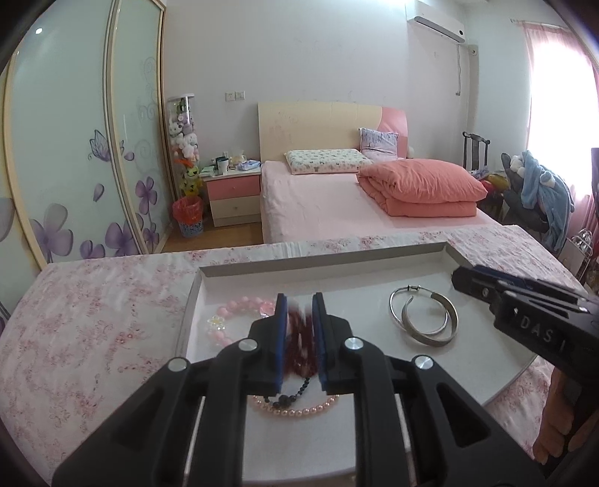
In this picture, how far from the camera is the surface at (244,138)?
roughly 189.4 centimeters
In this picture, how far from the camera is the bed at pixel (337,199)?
roughly 128.0 centimeters
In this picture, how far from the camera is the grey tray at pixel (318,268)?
roughly 25.9 centimeters
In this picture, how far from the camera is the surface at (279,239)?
roughly 95.1 centimeters
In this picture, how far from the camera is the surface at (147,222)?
roughly 143.4 centimeters
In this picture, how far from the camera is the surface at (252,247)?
roughly 33.3 centimeters
